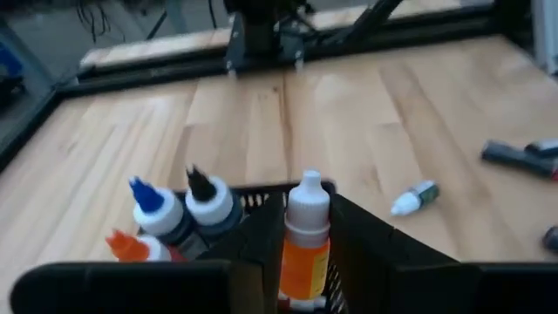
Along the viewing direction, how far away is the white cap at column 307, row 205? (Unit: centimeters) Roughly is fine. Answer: 9 cm
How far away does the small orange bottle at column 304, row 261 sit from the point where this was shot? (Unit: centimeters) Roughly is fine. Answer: 10 cm
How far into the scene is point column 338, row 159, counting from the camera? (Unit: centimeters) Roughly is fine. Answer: 31 cm
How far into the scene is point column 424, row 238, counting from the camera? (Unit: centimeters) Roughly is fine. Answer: 24 cm
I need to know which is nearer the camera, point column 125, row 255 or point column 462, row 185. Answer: point column 125, row 255
